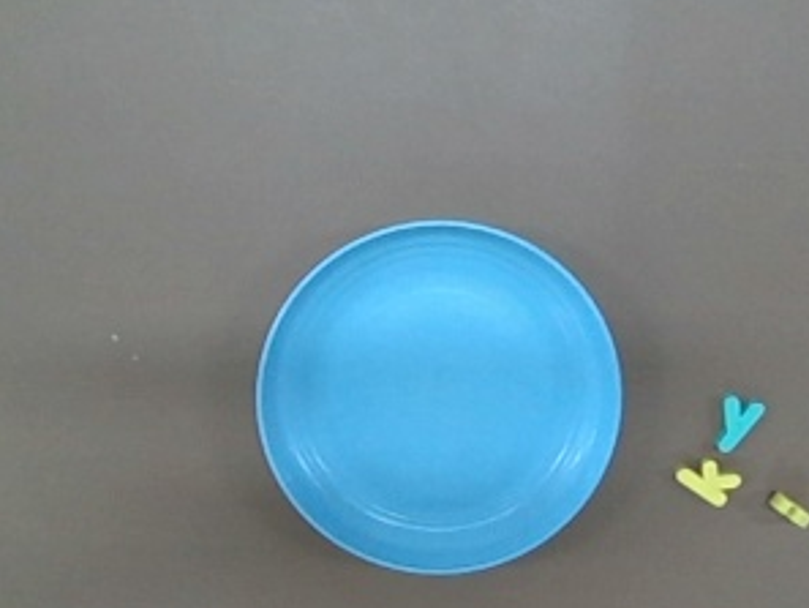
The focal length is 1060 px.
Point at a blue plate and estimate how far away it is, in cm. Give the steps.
Position in the image: (439, 388)
Edge pixels: (257, 398), (619, 398)
Apparent size = 619 − 257 = 362 px
Real size ≈ 19.7 cm
Distance = focal length × real size ÷ apparent size = 1060 × 19.7 ÷ 362 = 57.7 cm
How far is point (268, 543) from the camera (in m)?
0.609
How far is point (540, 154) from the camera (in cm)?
57.7
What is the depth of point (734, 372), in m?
0.599
